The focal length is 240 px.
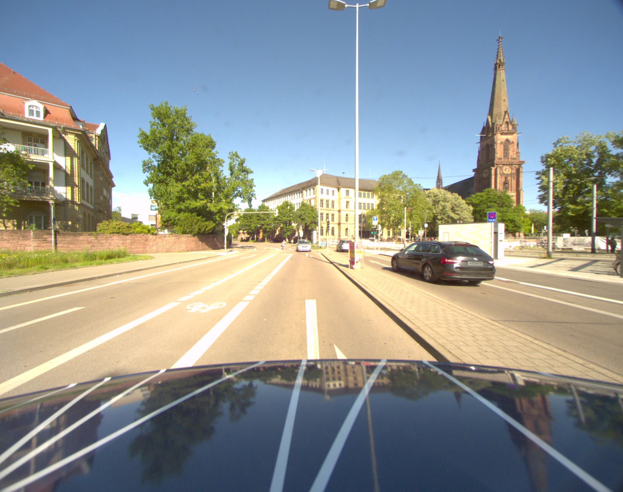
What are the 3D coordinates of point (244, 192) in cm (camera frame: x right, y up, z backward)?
(-999, 793, -3469)

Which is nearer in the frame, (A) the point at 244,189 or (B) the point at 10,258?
(B) the point at 10,258

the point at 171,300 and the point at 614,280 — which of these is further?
the point at 614,280

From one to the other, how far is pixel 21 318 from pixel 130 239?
72.3 feet

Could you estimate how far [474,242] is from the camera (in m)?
18.3

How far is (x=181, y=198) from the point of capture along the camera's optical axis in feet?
103

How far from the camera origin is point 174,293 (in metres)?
7.80

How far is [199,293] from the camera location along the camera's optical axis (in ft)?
25.5

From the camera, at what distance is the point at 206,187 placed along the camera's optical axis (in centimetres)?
3107

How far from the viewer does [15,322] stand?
16.6 feet

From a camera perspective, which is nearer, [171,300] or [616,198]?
[171,300]

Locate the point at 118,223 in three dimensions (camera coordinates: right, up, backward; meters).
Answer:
(-19.63, 2.27, -23.31)

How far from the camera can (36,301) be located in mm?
6901

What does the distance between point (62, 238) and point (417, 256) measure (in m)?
27.9

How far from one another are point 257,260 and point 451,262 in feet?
48.4

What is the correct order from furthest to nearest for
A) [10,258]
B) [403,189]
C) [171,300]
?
[403,189]
[10,258]
[171,300]

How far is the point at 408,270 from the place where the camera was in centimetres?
979

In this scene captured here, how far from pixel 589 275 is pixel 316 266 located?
43.5ft

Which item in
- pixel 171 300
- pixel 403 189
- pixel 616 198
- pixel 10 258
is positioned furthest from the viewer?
pixel 403 189

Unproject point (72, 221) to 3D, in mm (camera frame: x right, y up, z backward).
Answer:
(-30195, 3045, -28805)

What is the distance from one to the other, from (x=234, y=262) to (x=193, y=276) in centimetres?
669

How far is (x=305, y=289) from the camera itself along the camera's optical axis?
7.86m

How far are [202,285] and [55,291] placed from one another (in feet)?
16.7
